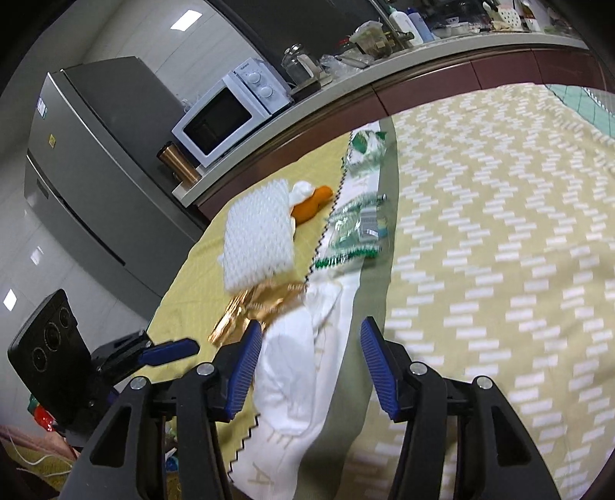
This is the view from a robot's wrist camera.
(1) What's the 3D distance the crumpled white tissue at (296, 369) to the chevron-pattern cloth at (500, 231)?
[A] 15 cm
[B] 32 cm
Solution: [A] 15 cm
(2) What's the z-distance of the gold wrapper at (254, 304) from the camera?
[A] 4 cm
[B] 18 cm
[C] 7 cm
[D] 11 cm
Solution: [B] 18 cm
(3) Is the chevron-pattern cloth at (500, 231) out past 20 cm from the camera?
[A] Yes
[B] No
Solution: [B] No
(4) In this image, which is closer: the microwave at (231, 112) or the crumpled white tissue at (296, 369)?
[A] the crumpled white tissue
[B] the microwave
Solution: [A] the crumpled white tissue
